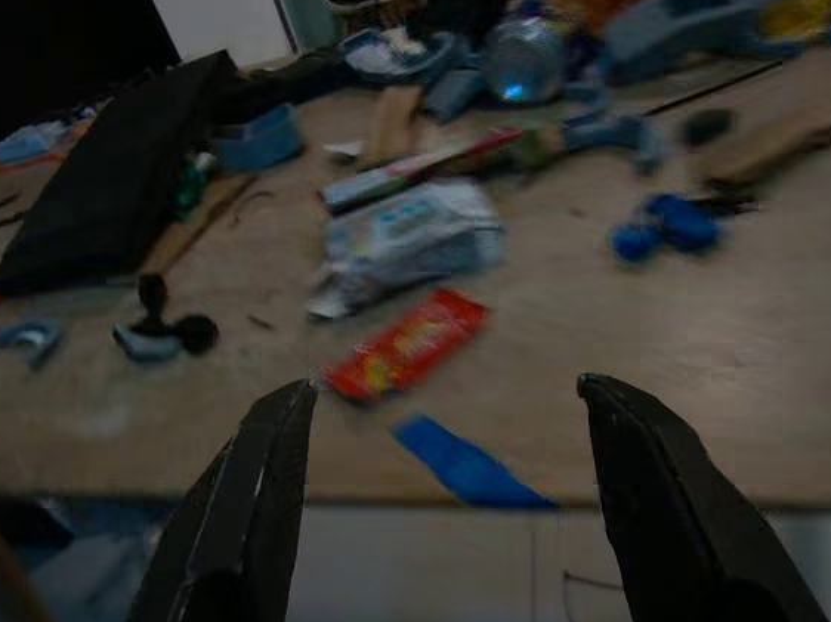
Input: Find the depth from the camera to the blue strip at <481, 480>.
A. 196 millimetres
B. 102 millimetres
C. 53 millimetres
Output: A
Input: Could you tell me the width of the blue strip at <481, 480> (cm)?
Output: 1.8 centimetres
